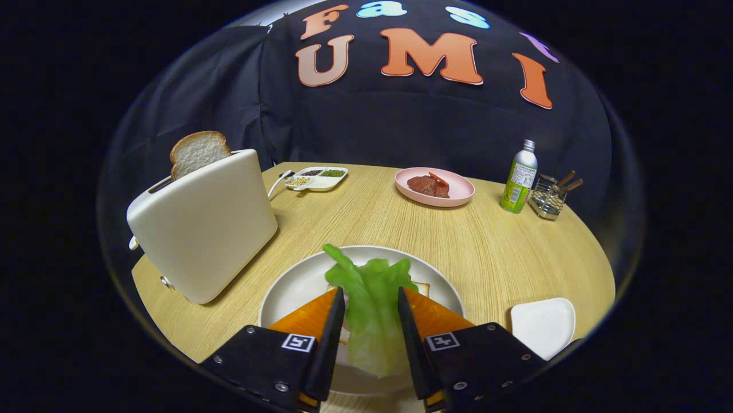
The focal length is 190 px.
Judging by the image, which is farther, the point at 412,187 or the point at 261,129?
the point at 261,129

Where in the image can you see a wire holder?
(549,195)

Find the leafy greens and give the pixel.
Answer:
(372, 303)

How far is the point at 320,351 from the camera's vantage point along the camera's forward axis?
0.202 ft

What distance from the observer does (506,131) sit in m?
0.485

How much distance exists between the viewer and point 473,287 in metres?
0.205

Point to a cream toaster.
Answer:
(207,223)

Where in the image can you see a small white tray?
(543, 326)

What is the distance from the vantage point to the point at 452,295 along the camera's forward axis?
0.165 meters

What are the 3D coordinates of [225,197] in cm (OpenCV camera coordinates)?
(-17.2, -2.3, 17.3)

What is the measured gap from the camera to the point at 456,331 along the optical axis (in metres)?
0.067

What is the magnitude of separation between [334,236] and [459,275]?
208mm

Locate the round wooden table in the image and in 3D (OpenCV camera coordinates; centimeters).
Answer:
(497, 252), at (21.4, 7.4, 25.9)

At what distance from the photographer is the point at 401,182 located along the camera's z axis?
497mm

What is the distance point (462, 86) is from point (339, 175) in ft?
1.869

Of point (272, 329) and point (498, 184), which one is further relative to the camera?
point (498, 184)

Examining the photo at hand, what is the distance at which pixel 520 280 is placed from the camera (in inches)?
7.74

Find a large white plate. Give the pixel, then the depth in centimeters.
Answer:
[291,281], 18.6 centimeters

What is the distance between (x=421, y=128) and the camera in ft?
1.999

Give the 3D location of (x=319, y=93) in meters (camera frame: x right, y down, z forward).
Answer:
(-0.232, -0.617, 0.645)

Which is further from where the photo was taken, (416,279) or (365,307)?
(416,279)

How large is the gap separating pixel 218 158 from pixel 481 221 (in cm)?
47.8

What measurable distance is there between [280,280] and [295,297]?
28 mm
